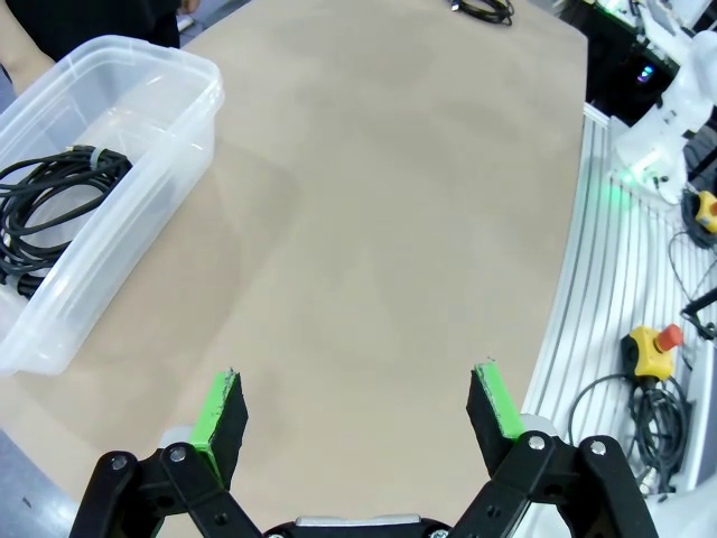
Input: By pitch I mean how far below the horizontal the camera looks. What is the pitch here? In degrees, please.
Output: about 63°
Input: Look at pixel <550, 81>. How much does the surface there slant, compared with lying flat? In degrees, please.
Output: about 0°
